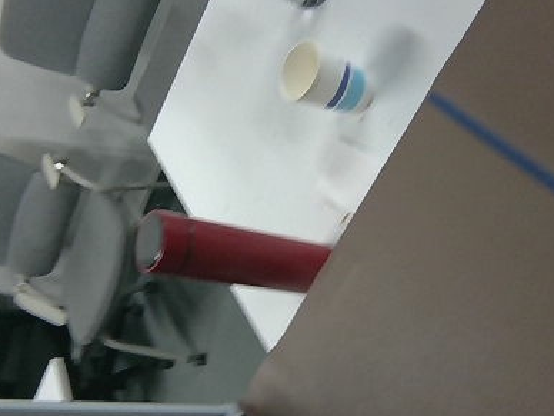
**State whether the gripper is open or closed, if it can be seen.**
No gripper fingers can be clearly made out, so it isn't possible to tell.

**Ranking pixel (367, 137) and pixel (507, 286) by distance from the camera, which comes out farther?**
pixel (367, 137)

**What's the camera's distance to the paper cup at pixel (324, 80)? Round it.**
30 in

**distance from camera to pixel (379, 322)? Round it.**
22 in

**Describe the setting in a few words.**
An indoor room with a table and seating

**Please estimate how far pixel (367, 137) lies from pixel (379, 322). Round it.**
10 in

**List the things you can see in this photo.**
A red cylindrical flask, a paper cup, a white table, several grey chairs and a large brown surface are in view.

